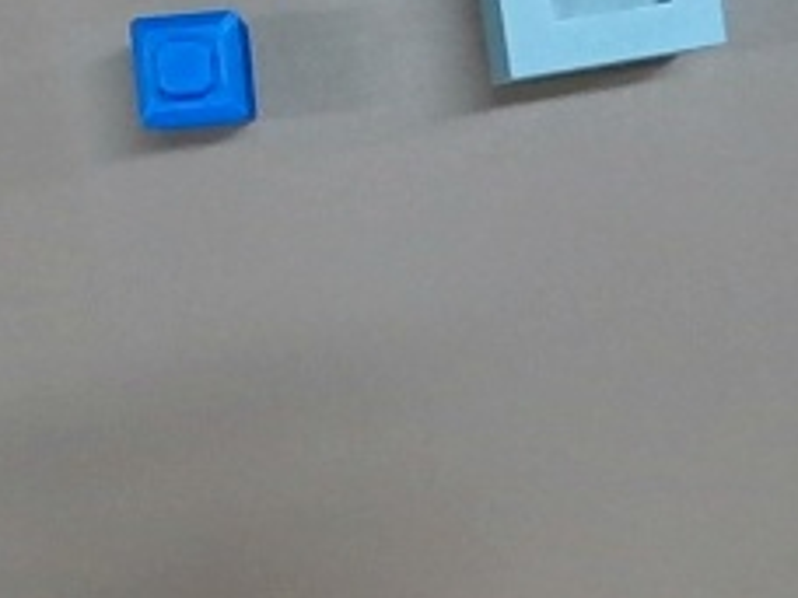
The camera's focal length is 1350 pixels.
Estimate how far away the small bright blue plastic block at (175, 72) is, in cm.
55.9
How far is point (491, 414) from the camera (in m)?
0.653
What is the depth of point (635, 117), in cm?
63.3
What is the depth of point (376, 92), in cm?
63.2
